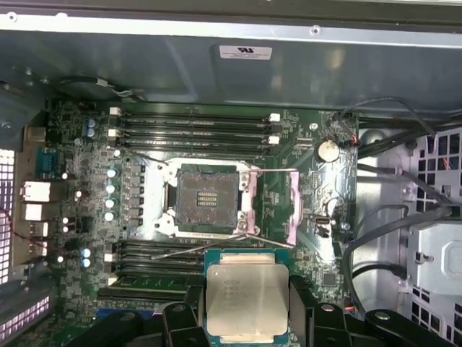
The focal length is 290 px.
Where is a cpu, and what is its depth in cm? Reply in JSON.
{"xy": [247, 295], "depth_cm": 14.4}
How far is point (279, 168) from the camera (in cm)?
28.0
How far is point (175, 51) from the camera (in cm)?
17.3
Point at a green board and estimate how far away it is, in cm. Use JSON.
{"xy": [303, 144], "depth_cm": 28.0}
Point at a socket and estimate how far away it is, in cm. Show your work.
Location: (207, 201)
Edge pixels: (158, 196), (252, 200)
Span in pixels = √((252 − 158)² + (200 − 196)²) = 94 px
Actual span ≈ 9.1 cm
Depth = focal length × actual span ÷ span in pixels = 290 × 9.1 ÷ 94 = 28.1 cm
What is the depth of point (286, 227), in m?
0.279
